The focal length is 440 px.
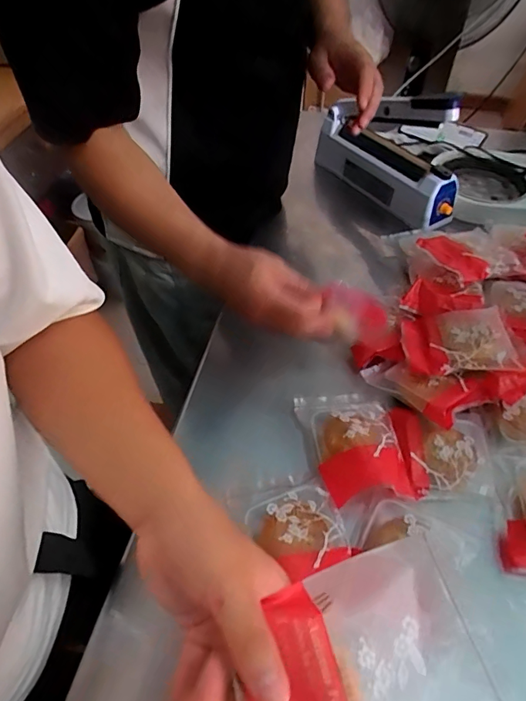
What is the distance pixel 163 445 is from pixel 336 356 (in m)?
0.342

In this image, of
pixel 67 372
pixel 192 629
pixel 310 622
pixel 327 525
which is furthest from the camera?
pixel 327 525

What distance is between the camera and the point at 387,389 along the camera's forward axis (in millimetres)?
511

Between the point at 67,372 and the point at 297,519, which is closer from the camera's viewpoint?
the point at 67,372

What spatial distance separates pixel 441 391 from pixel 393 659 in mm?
313

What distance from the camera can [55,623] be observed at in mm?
425

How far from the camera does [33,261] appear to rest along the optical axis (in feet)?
0.908

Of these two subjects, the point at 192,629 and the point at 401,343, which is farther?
the point at 401,343

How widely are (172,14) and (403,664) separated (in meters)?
0.529

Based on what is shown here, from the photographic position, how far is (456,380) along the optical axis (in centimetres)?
51.3

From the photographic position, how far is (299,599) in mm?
240

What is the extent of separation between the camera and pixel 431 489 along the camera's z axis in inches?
17.43

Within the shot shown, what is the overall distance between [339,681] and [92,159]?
482mm

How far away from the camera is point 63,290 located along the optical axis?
29.7cm

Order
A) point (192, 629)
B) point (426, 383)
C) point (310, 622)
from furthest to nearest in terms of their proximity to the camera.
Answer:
point (426, 383) → point (192, 629) → point (310, 622)

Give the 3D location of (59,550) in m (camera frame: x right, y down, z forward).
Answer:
(-0.173, 0.170, 0.372)

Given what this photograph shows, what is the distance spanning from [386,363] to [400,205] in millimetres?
339

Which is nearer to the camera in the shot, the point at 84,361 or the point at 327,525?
the point at 84,361

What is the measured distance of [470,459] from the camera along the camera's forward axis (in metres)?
0.461

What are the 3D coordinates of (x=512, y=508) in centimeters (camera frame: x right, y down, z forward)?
(25.0, 15.8, 43.8)

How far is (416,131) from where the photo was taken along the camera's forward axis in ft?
2.644

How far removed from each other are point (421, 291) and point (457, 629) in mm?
411

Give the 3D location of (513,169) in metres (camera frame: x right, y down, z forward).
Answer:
(0.442, -0.319, 0.772)
